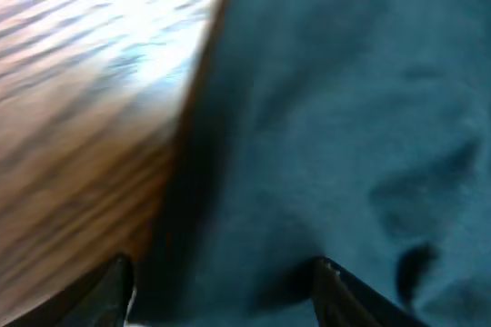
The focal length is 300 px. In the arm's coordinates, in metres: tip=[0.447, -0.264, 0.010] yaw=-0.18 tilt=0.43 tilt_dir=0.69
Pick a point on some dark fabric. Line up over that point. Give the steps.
Dark fabric: at (348, 163)
Going straight down, the gripper lands at: (214, 255)
Error right in the picture ~ 0.054 m
Error up in the picture ~ 0.031 m
Picture right, in the arm's axes = (cos(yaw), sin(yaw)) = (cos(-0.18), sin(-0.18)) = (0.984, -0.179)
Picture up, in the arm's axes = (-sin(yaw), cos(yaw)) = (0.179, 0.984)
Move = error right * picture right + error up * picture up = 0.054 * (0.984, -0.179) + 0.031 * (0.179, 0.984) = (0.059, 0.021) m
Goal = tip + move = (0.447, -0.264) + (0.059, 0.021) = (0.506, -0.243) m
Distance to move = sqrt(0.059**2 + 0.021**2) = 0.063 m
Already lined up (within 0.02 m)? 0.063 >= 0.02, so no
